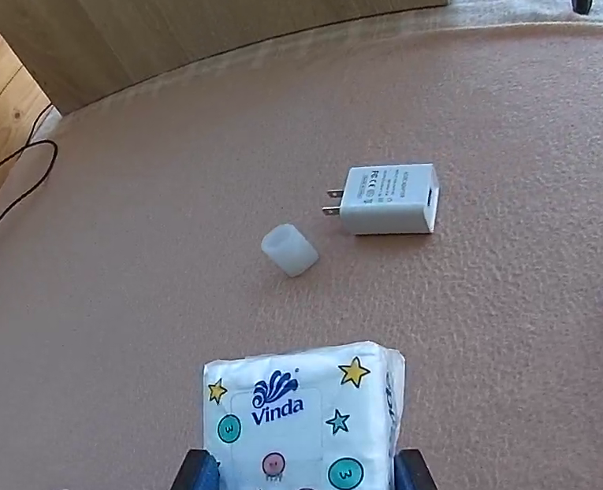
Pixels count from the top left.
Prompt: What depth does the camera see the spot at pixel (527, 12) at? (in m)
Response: Somewhere near 0.325 m.

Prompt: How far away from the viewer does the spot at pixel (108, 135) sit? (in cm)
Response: About 52.1 cm.

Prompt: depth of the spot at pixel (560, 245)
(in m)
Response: 0.215 m, roughly.

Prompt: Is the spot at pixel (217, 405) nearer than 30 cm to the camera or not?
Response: yep

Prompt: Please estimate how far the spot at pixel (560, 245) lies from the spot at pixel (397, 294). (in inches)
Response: About 3.4 in apart.

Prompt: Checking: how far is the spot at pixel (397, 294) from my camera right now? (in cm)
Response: The camera is 24.2 cm from the spot at pixel (397, 294).

